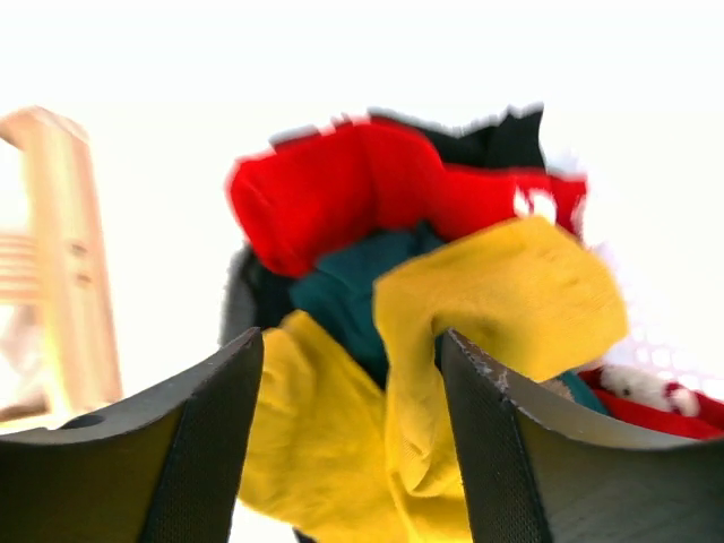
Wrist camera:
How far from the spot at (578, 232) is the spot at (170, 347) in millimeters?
I'd say 290 mm.
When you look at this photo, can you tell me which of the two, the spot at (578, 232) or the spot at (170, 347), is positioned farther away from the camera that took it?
The spot at (170, 347), I'd say.
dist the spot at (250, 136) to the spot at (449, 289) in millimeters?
They're about 222 mm apart.
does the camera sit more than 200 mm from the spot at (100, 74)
Yes
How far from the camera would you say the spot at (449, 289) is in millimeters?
Its depth is about 174 mm.
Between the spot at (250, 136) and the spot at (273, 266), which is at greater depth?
Looks like the spot at (250, 136).
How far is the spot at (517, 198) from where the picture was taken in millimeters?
Its depth is about 198 mm.
